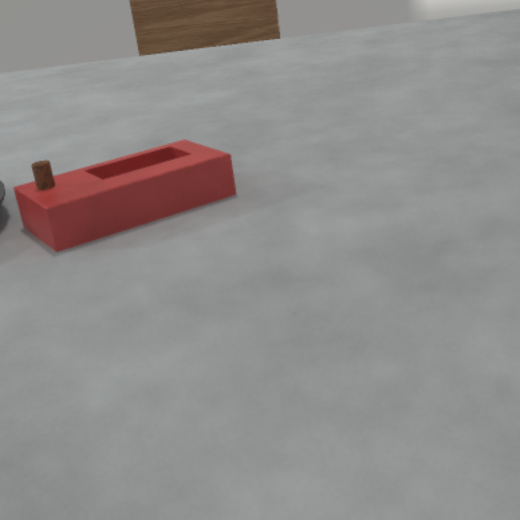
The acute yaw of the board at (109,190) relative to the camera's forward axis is 60°.
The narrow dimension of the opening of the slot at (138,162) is 2.1 cm.
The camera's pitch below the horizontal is 23°.
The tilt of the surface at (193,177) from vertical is 0°.
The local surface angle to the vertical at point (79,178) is 89°.
